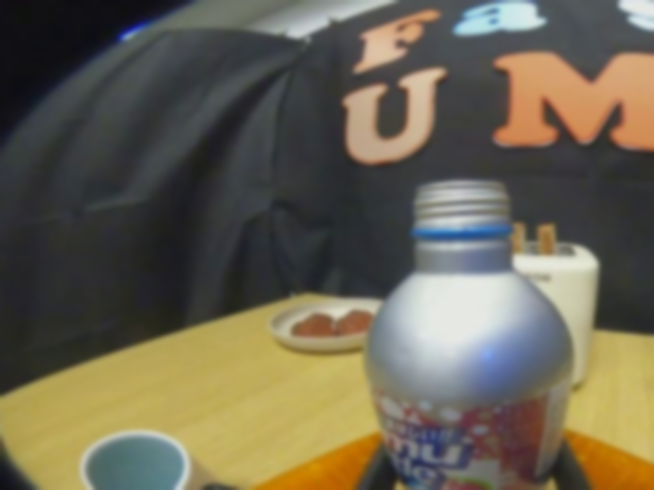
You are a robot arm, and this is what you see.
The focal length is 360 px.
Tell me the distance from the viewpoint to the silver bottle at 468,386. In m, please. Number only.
0.078
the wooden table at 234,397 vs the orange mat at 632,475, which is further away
wooden table
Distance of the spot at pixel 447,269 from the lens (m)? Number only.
0.095
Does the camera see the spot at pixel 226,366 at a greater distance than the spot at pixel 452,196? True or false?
True
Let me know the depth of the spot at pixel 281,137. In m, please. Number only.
0.994
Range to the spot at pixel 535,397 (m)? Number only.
0.075
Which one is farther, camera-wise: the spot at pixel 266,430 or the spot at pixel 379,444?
spot at pixel 266,430
